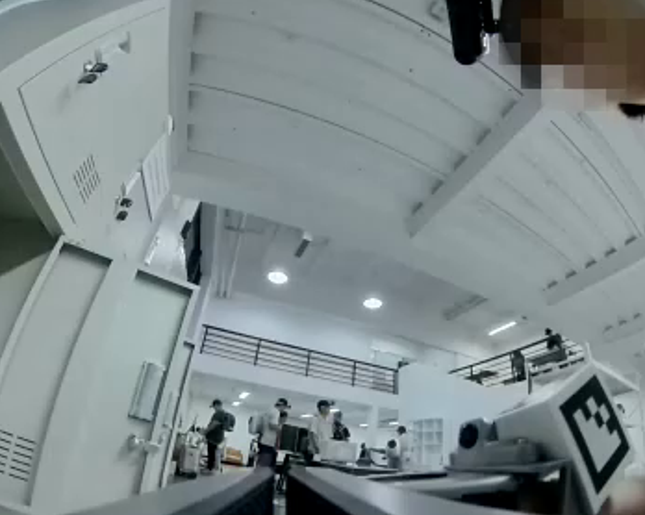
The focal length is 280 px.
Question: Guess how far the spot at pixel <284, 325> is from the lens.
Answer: About 461.0 centimetres.

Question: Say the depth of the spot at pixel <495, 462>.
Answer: About 12.1 centimetres.

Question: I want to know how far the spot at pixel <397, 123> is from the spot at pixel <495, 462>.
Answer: About 186.0 centimetres.

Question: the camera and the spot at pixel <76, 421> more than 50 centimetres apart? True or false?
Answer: False.

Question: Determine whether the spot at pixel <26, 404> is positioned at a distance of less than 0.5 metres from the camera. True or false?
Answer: True.

